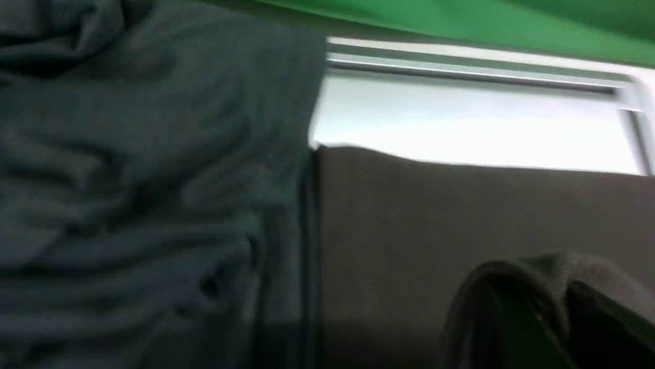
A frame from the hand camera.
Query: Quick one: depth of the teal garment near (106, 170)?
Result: Roughly 155 mm.
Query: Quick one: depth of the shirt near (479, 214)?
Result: Roughly 243 mm.
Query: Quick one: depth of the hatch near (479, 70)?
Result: Roughly 273 mm.
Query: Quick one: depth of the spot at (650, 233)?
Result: Roughly 274 mm.
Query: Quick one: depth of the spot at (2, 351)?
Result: Roughly 157 mm.
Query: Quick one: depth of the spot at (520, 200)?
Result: Roughly 252 mm.
